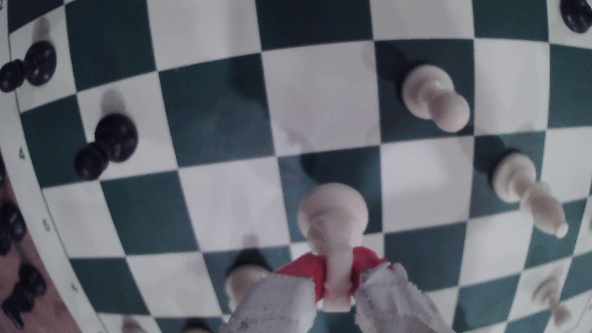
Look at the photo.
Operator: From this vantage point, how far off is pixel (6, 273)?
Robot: 6.7 in.
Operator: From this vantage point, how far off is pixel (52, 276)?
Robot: 6.6 in.
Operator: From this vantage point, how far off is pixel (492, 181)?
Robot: 5.7 in.
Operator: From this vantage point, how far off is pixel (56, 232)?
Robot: 6.1 in.
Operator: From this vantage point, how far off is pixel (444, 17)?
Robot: 4.8 in.
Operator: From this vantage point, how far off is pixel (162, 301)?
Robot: 6.7 in.
